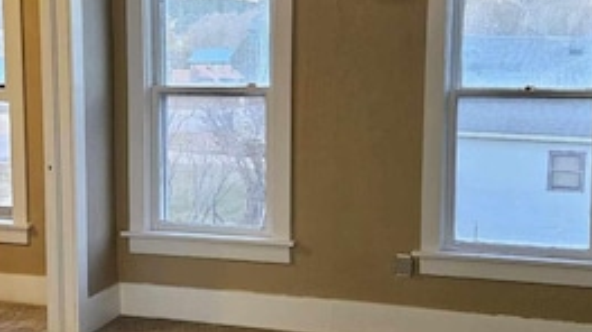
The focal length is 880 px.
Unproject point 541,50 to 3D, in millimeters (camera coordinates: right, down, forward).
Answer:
(1094, -519, 4012)

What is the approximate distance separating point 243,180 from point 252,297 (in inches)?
23.6

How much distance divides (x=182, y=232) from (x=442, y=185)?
1.37m

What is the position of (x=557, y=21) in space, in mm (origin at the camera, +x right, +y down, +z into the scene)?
(1154, -645, 3981)

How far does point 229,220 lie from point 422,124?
1.12m

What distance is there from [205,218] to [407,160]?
3.63 ft

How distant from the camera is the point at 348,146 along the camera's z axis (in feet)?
14.0

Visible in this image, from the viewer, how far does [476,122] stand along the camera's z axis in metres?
4.12

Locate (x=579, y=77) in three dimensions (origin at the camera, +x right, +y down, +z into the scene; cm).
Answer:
(125, -39, 398)

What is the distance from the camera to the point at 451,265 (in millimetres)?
4183

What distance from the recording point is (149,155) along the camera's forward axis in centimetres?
452

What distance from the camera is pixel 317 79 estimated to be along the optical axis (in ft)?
13.9

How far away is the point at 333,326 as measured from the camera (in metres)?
4.40

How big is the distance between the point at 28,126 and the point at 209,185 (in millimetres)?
1052

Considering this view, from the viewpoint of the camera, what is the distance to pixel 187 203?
4.58 m

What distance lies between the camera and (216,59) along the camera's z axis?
441 centimetres

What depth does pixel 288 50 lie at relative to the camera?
167 inches

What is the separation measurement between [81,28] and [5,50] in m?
0.69
